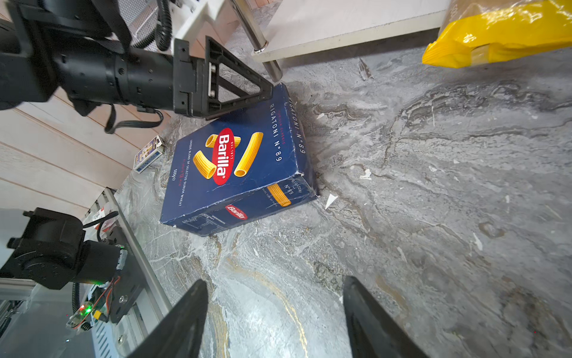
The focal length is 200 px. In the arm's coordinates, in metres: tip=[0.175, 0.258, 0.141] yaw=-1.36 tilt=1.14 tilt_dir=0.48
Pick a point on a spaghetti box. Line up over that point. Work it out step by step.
Spaghetti box: pixel (243, 172)
Where the gripper would land: (338, 304)
Offset right in the picture ~ -0.070 m
Offset up in the picture ~ 0.124 m
Picture right, in the arm's axes = (cos(yaw), sin(yaw)) = (cos(-1.36), sin(-1.36)) = (0.209, -0.978)
Picture up, in the arm's axes = (-sin(yaw), cos(yaw)) = (0.978, 0.209)
Move = offset right * picture right + offset up * picture up = -0.070 * (0.209, -0.978) + 0.124 * (0.978, 0.209) = (0.107, 0.094) m
New position = tip + move = (0.175, 0.258) + (0.107, 0.094) = (0.282, 0.352) m
Distance to move = sqrt(0.107**2 + 0.094**2) = 0.142 m
Lined up already (within 0.02 m)? 0.142 >= 0.02, so no
